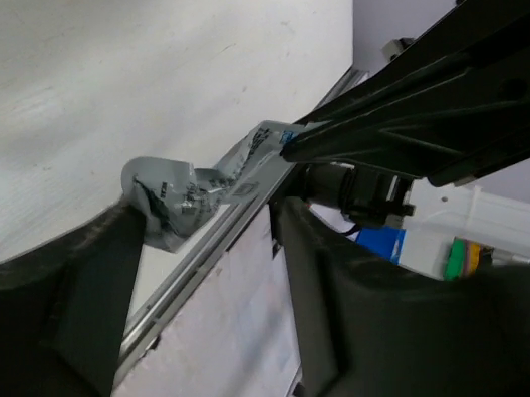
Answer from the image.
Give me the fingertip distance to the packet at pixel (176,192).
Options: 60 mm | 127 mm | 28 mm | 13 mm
28 mm
